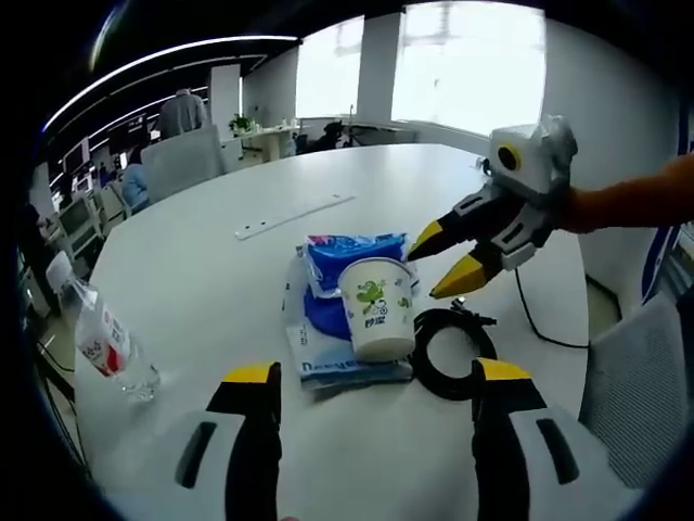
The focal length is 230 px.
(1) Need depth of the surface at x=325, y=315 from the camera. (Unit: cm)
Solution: 24.2
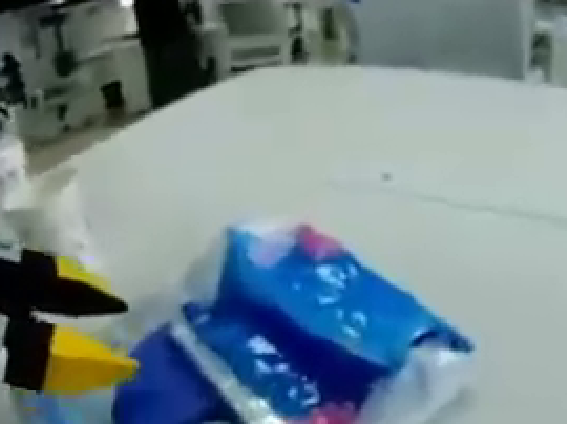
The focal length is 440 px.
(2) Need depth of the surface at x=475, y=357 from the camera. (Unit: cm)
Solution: 21.1
